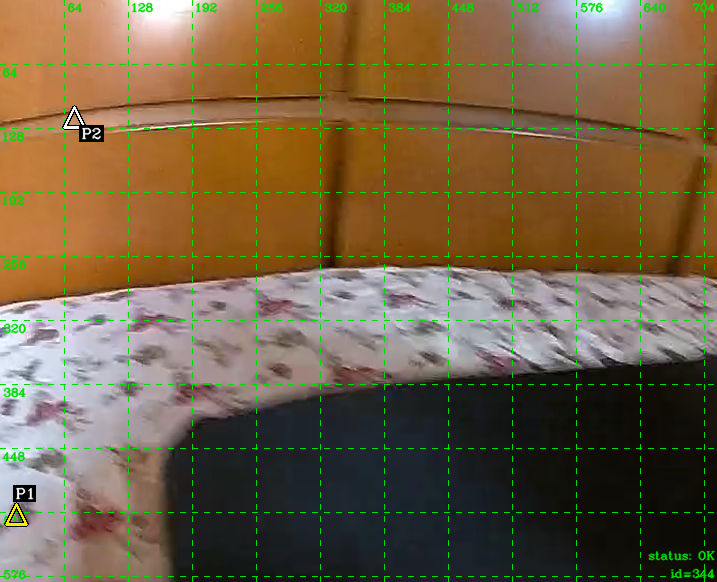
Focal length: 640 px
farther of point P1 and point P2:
point P2
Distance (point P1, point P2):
14.3 in
